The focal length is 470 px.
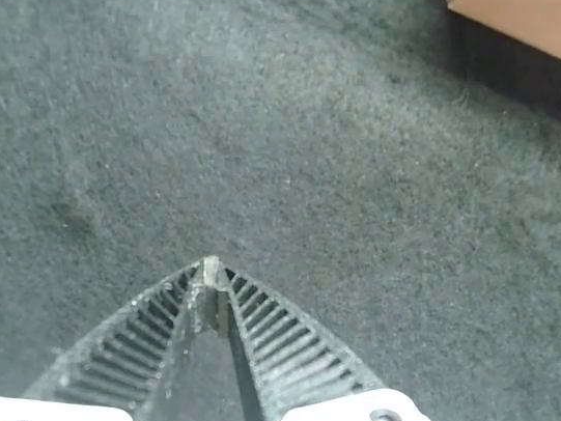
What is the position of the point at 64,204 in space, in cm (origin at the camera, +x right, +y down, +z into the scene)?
(-6.2, -0.2, 13.3)

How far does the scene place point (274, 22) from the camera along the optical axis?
0.15 m

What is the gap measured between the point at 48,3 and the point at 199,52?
0.05 meters

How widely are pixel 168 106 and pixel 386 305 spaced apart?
9.2cm

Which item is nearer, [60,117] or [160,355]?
[160,355]

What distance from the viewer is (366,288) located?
0.493ft

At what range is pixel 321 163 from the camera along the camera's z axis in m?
0.15

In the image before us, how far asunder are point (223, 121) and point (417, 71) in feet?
0.23

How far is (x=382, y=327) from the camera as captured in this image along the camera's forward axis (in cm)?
15.0

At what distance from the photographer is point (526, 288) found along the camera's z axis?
0.16 m

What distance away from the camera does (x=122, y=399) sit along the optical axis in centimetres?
8.0

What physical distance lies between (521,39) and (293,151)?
9.3cm

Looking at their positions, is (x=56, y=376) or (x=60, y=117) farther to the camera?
(x=60, y=117)

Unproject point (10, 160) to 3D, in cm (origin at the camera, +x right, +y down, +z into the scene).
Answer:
(-7.8, -1.4, 13.2)

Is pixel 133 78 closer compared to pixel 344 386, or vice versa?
pixel 344 386

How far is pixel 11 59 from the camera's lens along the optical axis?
135mm

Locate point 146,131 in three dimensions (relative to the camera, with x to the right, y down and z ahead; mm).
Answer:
(-41, -24, 141)

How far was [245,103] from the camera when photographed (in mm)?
148

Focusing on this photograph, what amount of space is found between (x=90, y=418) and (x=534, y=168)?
15.7cm

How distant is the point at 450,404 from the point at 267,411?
0.10 metres

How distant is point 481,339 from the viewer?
0.16 m
